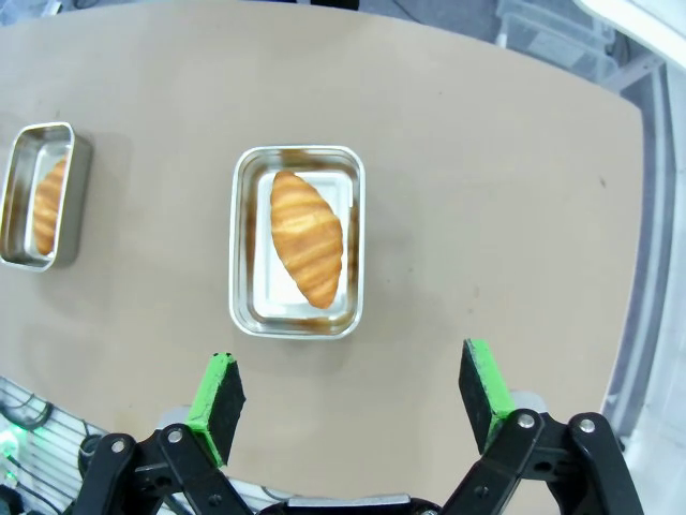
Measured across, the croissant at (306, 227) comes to 6.7 cm.
